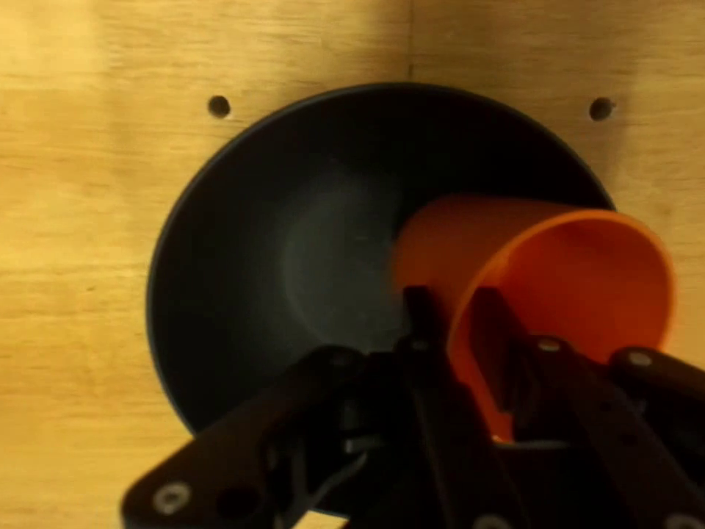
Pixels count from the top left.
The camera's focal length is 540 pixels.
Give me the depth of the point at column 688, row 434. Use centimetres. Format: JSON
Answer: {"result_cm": 10.9}
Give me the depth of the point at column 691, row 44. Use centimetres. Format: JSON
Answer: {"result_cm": 22.2}
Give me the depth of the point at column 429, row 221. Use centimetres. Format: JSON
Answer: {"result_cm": 21.5}
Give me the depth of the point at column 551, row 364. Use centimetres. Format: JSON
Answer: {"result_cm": 11.9}
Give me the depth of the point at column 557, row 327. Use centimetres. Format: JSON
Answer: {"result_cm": 20.5}
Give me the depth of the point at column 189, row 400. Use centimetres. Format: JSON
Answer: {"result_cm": 22.5}
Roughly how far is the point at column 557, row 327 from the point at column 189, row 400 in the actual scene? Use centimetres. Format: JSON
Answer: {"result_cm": 15.1}
